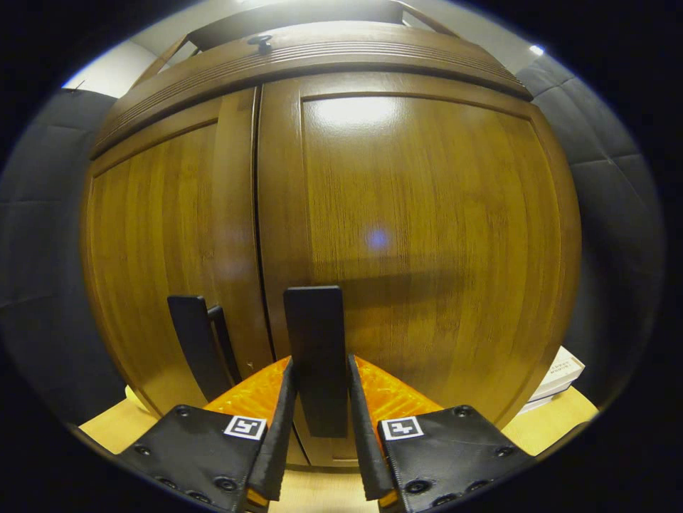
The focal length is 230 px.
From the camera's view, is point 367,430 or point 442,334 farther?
point 442,334

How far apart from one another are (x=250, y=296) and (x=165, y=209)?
110 mm

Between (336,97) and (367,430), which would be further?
(336,97)

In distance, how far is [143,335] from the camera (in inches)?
5.99

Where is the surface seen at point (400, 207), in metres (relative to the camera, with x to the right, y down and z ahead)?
(0.038, -0.035, 0.139)

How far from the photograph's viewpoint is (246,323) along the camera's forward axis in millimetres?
146

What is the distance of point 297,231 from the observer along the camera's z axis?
0.14 meters

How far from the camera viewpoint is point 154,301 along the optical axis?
14.9cm

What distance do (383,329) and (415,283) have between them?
0.135 ft

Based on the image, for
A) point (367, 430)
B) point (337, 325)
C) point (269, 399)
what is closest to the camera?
point (367, 430)

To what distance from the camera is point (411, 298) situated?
0.14 metres

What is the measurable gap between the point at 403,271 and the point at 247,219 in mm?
110

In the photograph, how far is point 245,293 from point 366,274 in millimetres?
84

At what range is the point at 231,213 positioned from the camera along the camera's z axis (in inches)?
5.46

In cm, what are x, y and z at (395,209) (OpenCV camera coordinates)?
(3.4, -3.4, 13.9)

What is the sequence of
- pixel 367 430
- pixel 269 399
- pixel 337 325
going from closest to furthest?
pixel 367 430 < pixel 269 399 < pixel 337 325

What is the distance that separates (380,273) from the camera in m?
0.14

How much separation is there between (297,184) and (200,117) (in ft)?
0.40

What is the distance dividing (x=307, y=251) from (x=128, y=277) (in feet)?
0.60

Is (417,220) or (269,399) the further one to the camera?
(417,220)

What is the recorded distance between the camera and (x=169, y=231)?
14.4cm

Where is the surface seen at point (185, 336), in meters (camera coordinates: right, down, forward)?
(-0.106, 0.062, 0.120)

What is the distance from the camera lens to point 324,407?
12.2cm
